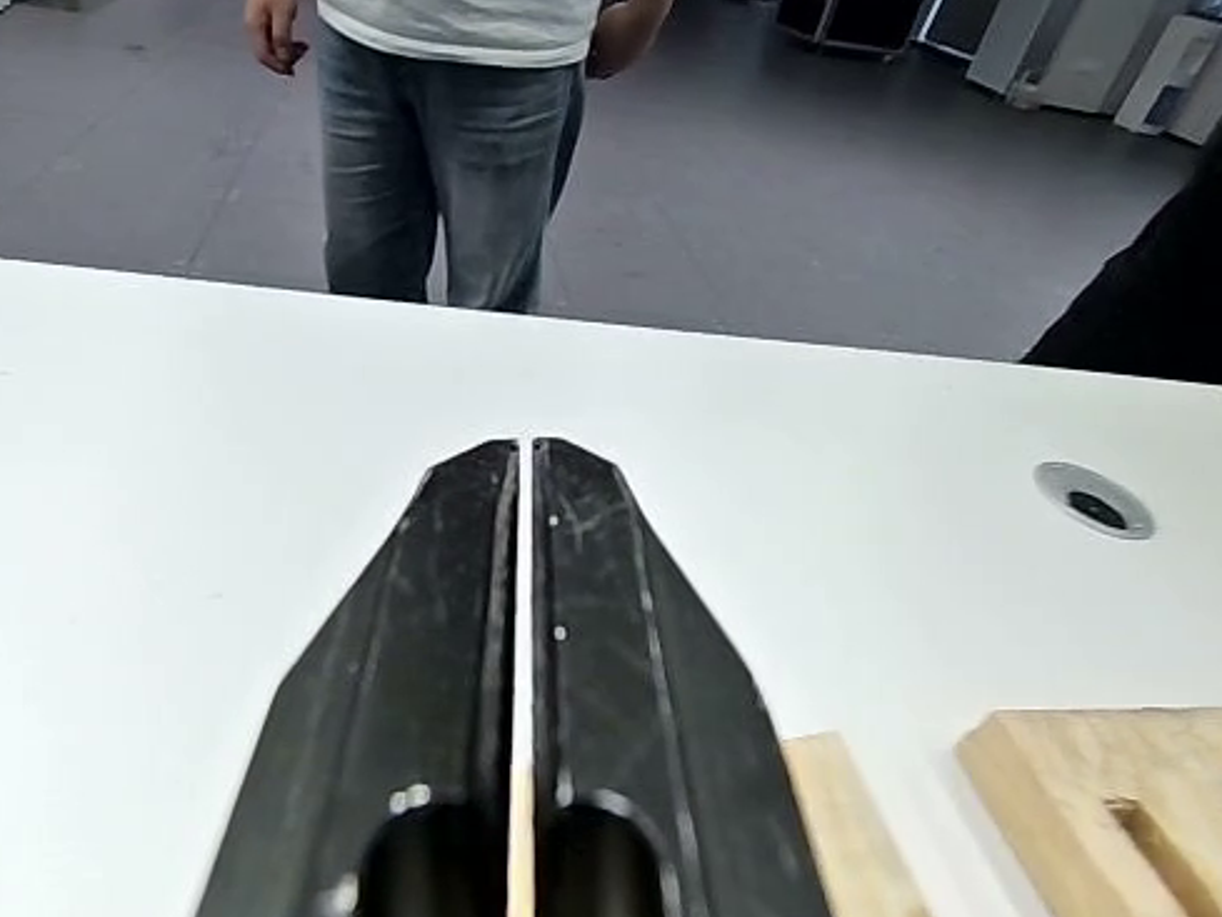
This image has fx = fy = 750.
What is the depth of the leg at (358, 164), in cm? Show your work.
Physical size ≈ 12.6 cm
Edge pixels: (322, 166), (422, 163)
Size in pixels = √((422 − 322)² + (166 − 163)²) = 100 px
Depth = focal length × physical size / size in pixels = 750 × 12.6 / 100 = 94.5 cm
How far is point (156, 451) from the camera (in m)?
0.289
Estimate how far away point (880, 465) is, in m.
0.366
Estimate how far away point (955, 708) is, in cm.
26.2
